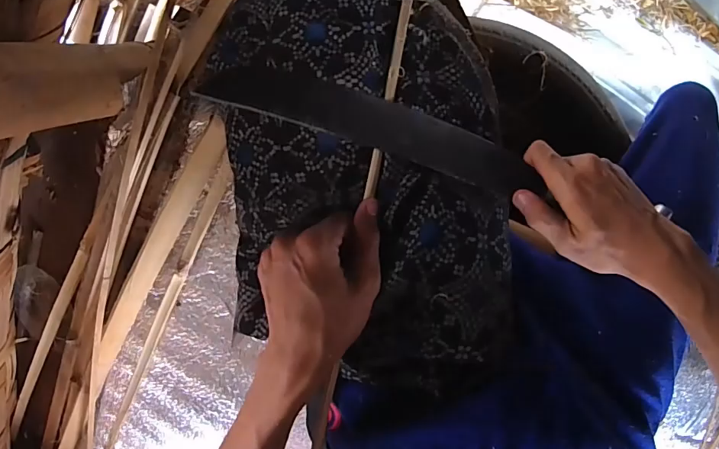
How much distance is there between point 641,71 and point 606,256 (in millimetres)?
742

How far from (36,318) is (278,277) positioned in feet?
1.847

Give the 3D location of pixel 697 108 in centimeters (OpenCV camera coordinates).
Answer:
(41.2, -12.1, 44.7)

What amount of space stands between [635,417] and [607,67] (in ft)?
2.401

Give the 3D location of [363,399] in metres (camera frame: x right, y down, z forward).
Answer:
(0.004, 0.149, 0.378)

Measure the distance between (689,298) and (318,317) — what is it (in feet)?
0.862

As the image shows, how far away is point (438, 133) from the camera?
343mm

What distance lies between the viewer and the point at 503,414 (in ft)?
1.053

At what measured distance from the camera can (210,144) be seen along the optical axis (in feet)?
1.529

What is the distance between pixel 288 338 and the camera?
0.303m

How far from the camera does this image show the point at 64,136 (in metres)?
0.543

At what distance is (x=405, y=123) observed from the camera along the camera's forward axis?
0.340 m

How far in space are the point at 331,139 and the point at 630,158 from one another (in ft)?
1.153

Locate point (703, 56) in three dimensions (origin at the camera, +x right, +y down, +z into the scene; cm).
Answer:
(84.6, -36.4, 85.6)

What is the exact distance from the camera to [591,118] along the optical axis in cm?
58.6

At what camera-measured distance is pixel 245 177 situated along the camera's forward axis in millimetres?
364

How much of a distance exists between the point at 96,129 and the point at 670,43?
1.170 meters

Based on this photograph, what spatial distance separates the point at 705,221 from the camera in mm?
388
